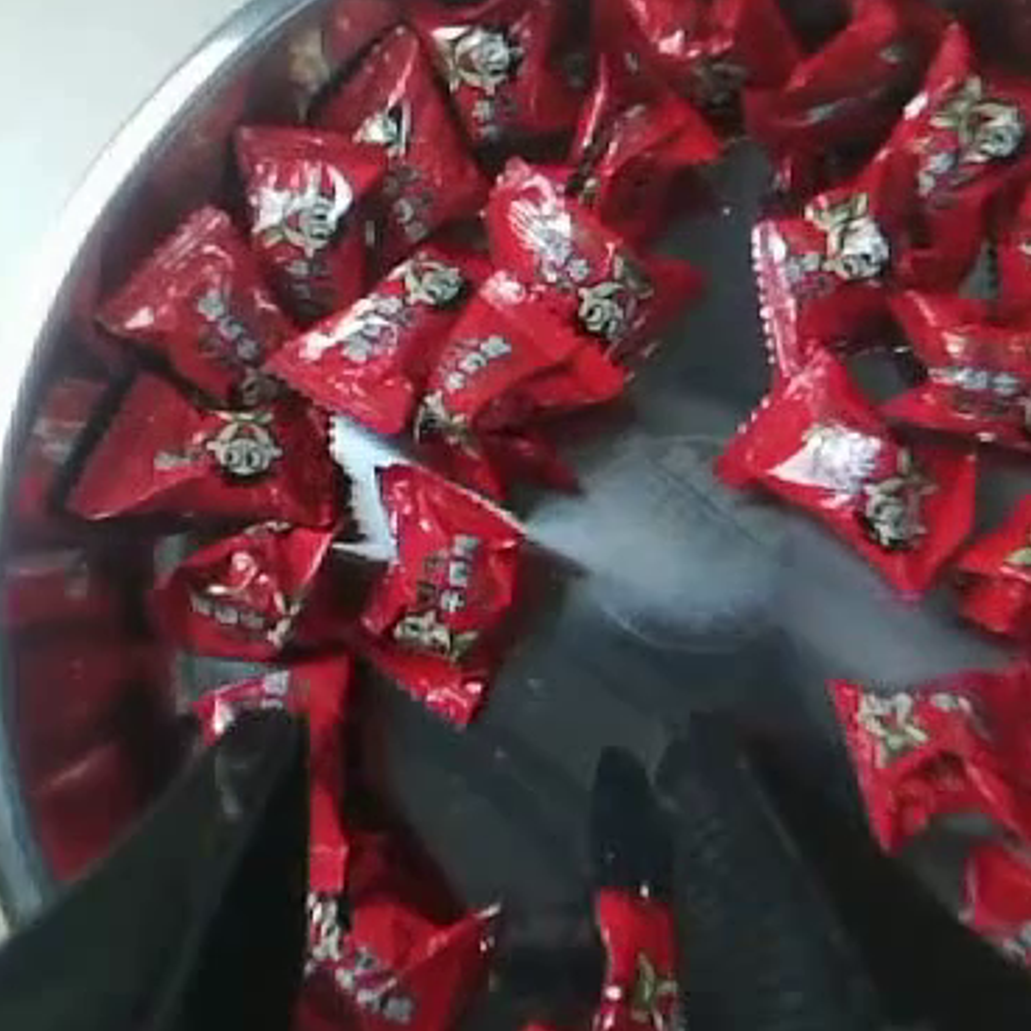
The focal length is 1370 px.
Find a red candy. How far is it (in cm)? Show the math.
Pixel: (820, 445)
Edges: (760, 405), (957, 547)
Apparent size = √((957 - 760)² + (547 - 405)²) = 243 px
Actual size ≈ 4.0 cm
Depth = focal length × actual size / apparent size = 1370 × 4.0 / 243 = 22.6 cm
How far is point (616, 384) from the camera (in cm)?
23.6
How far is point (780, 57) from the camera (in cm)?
24.0
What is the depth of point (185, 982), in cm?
7.7
